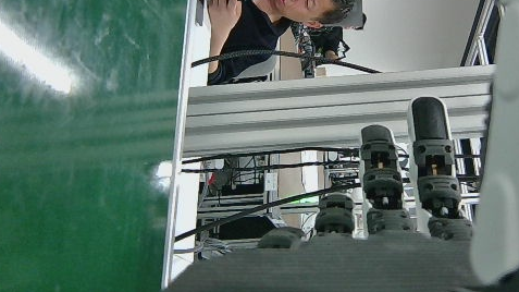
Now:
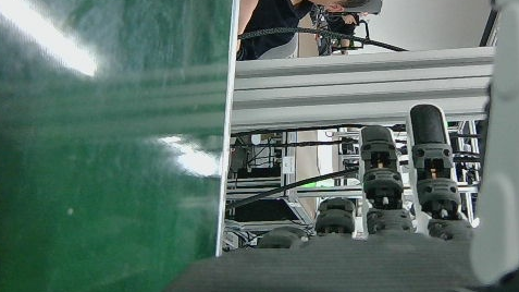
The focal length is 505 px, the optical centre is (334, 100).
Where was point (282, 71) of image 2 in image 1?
[243, 95]
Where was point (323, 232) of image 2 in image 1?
on the gripper
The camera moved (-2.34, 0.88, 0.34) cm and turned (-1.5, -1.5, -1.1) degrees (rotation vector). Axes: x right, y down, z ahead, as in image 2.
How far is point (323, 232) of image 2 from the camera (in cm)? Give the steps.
Match in image 1: it moves with the camera, so can't triangulate
Depth by eye ≈ 20.5 cm
